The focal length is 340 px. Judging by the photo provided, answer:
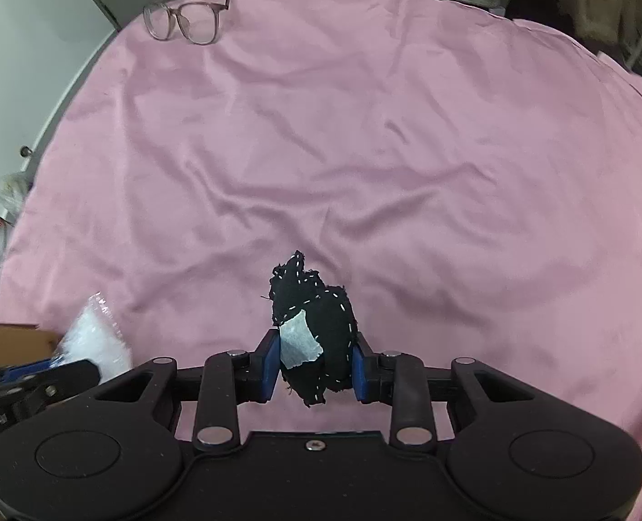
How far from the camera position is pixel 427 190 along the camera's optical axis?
208 millimetres

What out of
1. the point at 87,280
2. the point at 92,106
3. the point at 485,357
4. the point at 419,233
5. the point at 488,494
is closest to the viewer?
the point at 488,494

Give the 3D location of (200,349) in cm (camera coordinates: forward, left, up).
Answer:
(21.4, 8.1, -6.1)

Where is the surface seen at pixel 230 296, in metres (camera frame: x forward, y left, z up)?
(0.218, 0.060, -0.024)

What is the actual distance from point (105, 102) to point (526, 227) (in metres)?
0.407

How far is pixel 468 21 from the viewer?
224 millimetres

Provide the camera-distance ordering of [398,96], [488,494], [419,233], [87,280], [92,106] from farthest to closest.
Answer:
[92,106] > [87,280] > [398,96] > [419,233] > [488,494]

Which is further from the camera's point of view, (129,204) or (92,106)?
(92,106)

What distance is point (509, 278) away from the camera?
18.4 centimetres

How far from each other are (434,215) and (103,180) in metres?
0.285

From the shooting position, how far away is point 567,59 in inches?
7.86

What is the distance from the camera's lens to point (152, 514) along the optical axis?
0.035 metres

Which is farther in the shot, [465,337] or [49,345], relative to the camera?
[49,345]

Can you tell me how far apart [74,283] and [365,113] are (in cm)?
28.8

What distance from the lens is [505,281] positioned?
185mm

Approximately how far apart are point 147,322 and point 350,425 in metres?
0.160

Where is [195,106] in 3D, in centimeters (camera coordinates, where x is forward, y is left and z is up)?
(25.8, 10.8, 13.3)

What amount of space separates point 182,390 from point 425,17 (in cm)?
31.5

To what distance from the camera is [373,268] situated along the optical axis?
0.203 meters

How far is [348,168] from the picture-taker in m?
0.222

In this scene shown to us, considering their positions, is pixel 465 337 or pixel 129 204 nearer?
pixel 465 337

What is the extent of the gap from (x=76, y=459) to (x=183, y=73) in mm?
329

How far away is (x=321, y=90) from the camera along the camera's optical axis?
239 mm
